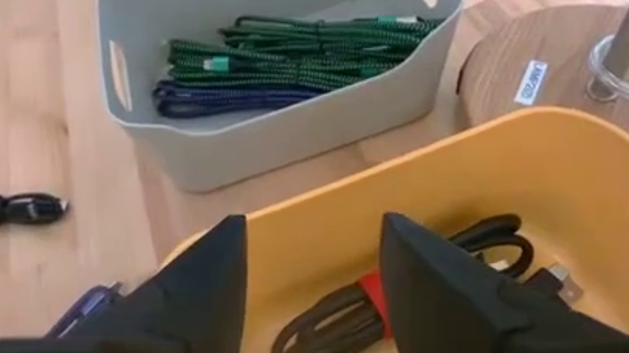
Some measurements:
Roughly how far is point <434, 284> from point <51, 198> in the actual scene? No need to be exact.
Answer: roughly 30 cm
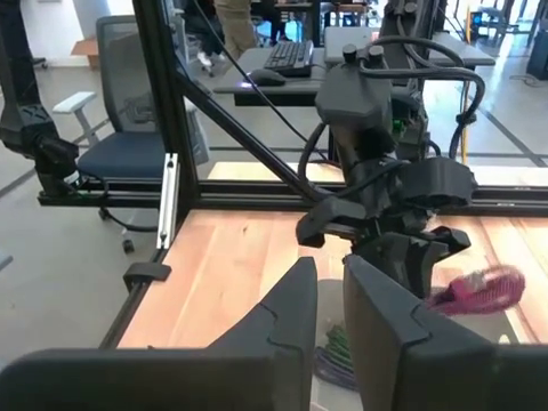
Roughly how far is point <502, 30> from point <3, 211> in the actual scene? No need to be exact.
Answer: roughly 541 cm
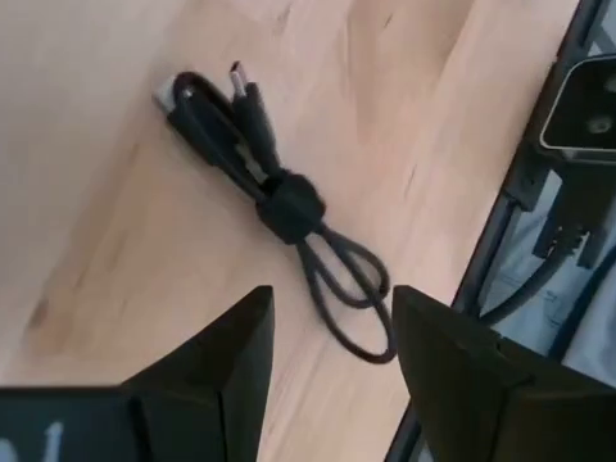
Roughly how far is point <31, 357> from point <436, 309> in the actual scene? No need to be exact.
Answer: roughly 11 cm
